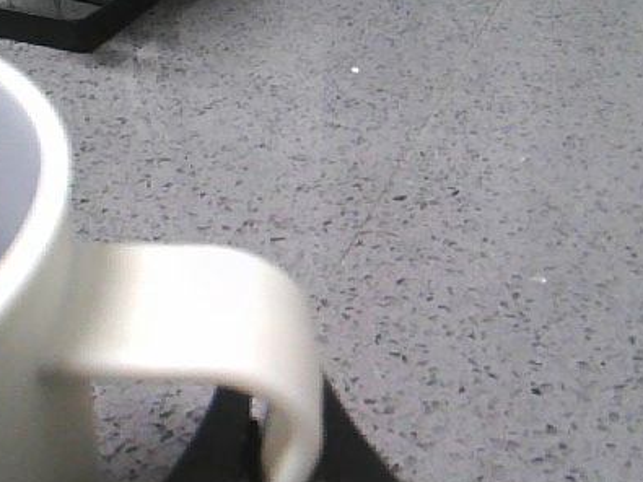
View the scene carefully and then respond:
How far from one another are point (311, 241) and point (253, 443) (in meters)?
0.137

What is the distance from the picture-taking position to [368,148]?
0.265m

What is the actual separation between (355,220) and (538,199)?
0.183ft

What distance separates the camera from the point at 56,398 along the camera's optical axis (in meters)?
0.080

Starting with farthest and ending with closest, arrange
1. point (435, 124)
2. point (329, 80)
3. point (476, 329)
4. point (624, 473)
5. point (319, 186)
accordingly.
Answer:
point (329, 80) > point (435, 124) > point (319, 186) > point (476, 329) > point (624, 473)

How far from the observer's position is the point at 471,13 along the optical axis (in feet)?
1.154

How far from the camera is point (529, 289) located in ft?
0.702

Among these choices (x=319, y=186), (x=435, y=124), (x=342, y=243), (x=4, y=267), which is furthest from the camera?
(x=435, y=124)

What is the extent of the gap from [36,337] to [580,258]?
0.180 m

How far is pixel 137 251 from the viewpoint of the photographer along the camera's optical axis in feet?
0.293

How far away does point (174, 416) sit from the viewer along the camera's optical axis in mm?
176

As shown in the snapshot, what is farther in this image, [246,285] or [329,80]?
[329,80]

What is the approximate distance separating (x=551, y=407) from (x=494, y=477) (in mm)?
24

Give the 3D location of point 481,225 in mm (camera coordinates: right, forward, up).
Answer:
(46, 235, 5)

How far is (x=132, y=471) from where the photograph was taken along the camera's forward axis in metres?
0.165

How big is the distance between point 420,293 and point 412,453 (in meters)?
0.050

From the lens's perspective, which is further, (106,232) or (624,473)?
(106,232)

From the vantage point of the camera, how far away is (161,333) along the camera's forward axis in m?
0.079

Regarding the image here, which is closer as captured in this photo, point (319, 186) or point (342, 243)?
point (342, 243)

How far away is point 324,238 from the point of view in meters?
0.228

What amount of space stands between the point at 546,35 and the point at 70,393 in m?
0.296

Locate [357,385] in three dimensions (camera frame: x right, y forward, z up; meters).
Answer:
(0.008, 0.186, -0.033)

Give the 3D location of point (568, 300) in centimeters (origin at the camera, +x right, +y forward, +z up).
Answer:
(6.2, 21.1, -1.5)
